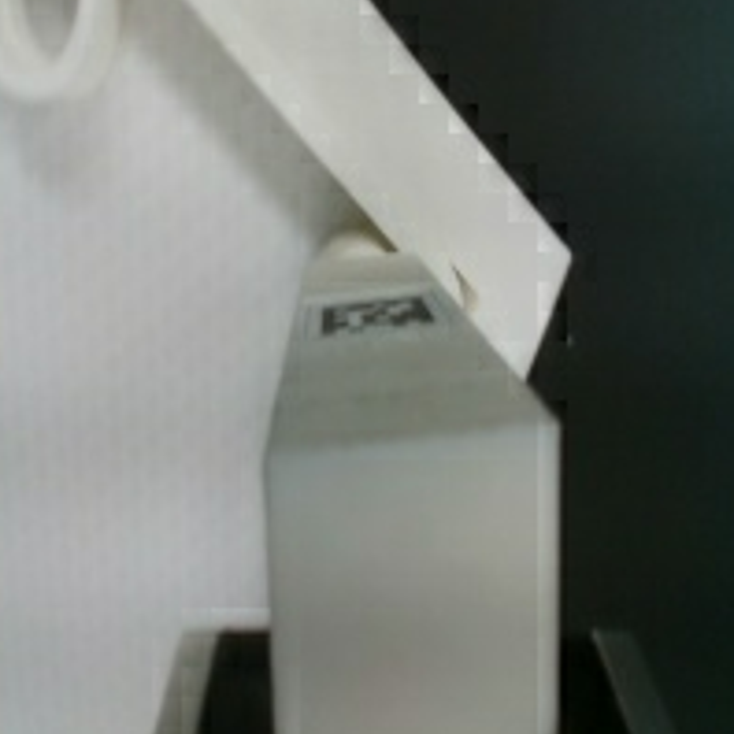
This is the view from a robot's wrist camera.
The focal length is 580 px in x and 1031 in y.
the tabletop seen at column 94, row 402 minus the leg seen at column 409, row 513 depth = 12.6 cm.
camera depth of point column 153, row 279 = 18.8 cm.
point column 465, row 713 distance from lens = 6.9 cm.
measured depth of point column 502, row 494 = 6.5 cm.
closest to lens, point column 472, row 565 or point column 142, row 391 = Point column 472, row 565.
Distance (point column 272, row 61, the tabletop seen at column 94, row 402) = 8.8 cm.
